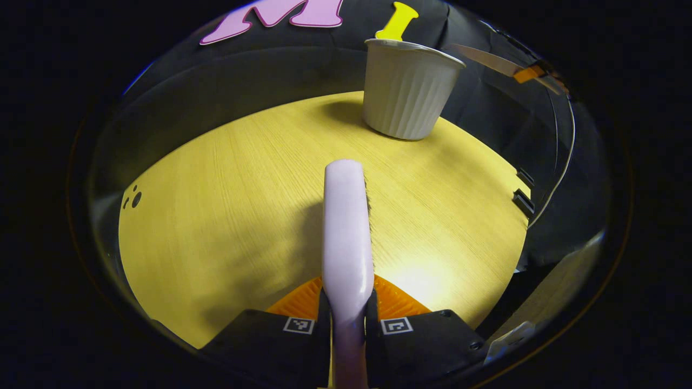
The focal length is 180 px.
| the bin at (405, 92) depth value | 0.215m |
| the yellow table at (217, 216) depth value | 0.173m |
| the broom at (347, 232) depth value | 0.115m |
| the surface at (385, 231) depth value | 0.193m |
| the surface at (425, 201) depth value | 0.223m |
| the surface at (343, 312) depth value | 0.090m |
